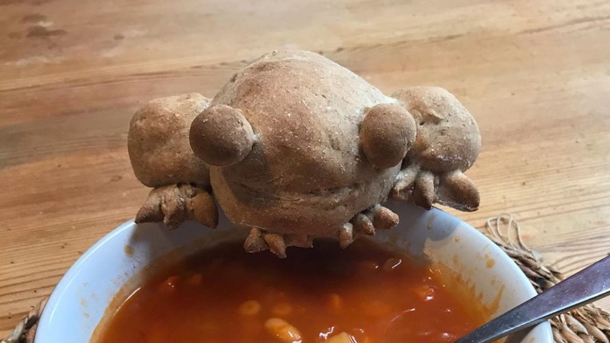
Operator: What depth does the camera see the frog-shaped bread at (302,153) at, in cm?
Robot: 32.1 cm
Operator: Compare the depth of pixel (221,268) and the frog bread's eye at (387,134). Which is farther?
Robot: pixel (221,268)
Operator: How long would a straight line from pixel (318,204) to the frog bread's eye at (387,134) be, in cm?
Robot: 3.5 cm
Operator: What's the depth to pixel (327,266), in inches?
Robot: 15.3 in
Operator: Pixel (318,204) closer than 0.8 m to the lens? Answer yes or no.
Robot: yes
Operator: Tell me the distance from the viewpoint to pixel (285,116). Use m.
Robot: 0.321 m
